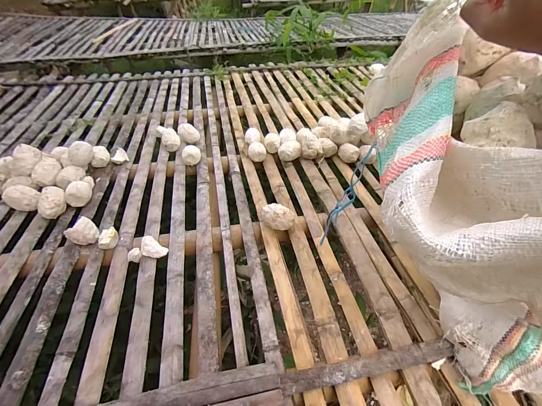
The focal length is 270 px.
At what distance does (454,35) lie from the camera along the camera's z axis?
1.181 ft

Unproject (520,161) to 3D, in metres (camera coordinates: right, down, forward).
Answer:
(0.245, -0.041, 0.268)

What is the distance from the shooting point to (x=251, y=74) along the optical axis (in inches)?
62.91

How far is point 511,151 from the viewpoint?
0.275 m

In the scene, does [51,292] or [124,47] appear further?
[124,47]

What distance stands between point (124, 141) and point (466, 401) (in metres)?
1.255

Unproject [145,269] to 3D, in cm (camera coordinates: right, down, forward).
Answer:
(-30.1, 15.9, 65.3)

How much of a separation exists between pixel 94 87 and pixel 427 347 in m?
1.756

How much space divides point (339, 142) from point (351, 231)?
1.256ft

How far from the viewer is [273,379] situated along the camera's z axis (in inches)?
18.93

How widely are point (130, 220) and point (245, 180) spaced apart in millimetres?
365

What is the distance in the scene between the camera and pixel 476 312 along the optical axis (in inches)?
19.23

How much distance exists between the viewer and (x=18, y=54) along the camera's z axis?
1.954 m

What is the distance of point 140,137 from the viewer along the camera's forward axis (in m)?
1.100

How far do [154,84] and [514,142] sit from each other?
5.308 feet

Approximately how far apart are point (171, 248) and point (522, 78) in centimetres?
72.0

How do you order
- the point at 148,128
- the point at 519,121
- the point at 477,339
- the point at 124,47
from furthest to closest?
1. the point at 124,47
2. the point at 148,128
3. the point at 477,339
4. the point at 519,121

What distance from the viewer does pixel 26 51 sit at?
197.9 cm

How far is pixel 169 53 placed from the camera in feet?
6.589

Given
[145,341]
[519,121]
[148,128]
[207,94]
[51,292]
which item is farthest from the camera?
[207,94]

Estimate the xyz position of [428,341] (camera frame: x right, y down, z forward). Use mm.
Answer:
(310, 273, 534)

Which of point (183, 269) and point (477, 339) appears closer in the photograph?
point (477, 339)

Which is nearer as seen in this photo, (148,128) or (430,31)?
(430,31)
